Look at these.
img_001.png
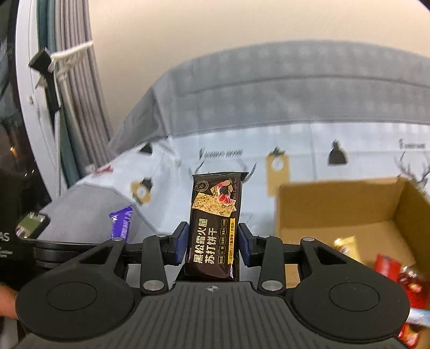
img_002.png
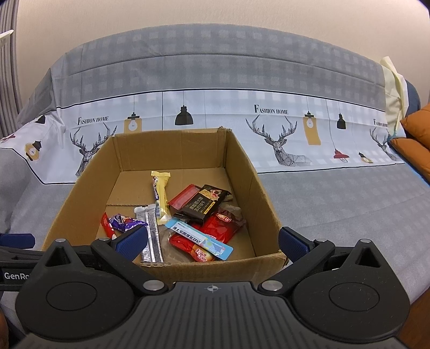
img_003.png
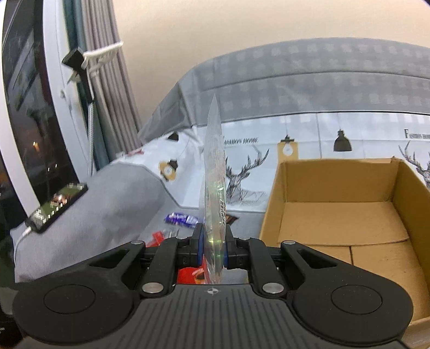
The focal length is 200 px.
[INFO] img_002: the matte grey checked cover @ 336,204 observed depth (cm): 42.0
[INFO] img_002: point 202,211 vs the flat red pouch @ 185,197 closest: point 202,211
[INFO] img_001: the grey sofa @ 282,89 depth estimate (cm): 49.0
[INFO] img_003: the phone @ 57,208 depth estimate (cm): 31.4
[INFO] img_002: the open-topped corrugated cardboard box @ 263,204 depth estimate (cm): 24.5
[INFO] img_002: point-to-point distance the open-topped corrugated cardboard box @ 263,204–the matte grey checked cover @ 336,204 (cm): 29.4
